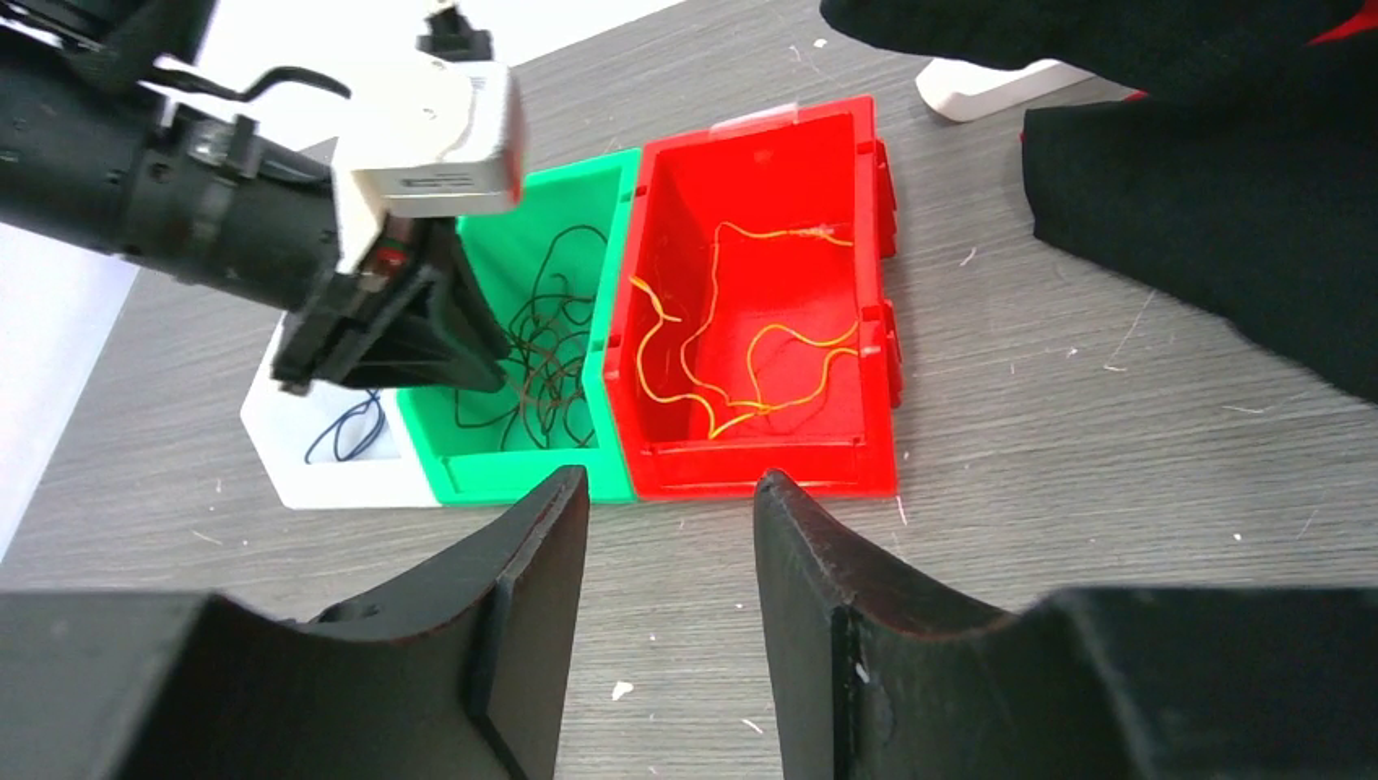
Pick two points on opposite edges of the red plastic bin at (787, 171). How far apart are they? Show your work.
Physical span ~ 12.0 cm
Opposite edges: (614, 308), (882, 295)
Span in pixels = sqrt((882 - 614)**2 + (308 - 295)**2) = 268 px
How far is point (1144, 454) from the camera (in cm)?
28.7
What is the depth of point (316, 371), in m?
0.283
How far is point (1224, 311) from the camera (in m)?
0.292
